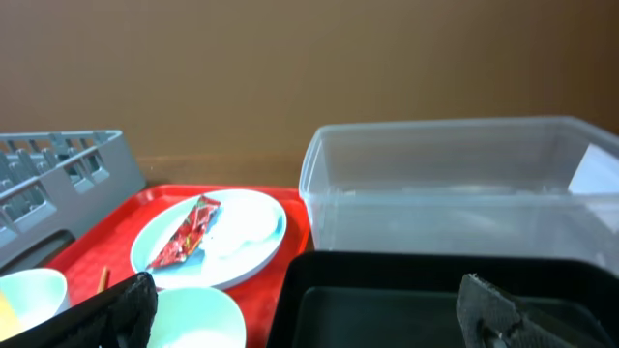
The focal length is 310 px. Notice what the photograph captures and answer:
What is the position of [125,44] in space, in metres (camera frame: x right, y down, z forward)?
(-0.335, -0.237, 0.574)

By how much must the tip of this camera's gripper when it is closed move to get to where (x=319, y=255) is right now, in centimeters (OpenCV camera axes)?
(1.3, 4.5, 20.8)

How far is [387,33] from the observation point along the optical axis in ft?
1.689

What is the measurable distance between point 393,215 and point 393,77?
352 millimetres

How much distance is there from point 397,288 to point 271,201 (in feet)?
0.648

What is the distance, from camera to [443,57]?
0.522 metres

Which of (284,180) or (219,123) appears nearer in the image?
(284,180)

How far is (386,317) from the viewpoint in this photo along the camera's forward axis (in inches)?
10.88

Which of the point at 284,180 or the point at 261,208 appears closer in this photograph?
the point at 261,208

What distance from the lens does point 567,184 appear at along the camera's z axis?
0.379 metres

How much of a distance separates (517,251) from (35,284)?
0.453 m

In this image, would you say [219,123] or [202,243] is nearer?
[202,243]

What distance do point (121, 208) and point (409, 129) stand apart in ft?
1.398

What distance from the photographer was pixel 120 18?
55.3 cm

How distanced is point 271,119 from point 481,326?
559 mm

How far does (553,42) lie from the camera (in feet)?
1.613

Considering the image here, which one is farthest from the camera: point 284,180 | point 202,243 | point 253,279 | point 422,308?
point 284,180

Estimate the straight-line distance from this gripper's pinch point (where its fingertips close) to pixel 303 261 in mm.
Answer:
212

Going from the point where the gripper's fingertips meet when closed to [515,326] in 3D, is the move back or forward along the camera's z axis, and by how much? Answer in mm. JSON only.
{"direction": "back", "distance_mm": 26}

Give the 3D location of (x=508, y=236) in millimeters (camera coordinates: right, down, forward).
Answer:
(172, 54, 265)

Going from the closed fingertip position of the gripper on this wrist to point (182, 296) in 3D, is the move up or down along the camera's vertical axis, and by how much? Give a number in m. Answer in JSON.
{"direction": "down", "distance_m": 0.071}

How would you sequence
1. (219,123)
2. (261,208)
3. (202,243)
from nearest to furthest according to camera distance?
(202,243)
(261,208)
(219,123)

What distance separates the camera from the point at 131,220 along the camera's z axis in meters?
0.457

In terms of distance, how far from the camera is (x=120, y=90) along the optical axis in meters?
0.618

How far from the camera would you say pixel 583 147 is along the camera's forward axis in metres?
0.351

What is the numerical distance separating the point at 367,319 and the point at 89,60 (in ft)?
2.186

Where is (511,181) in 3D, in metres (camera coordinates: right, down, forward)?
(0.279, 0.011, 0.424)
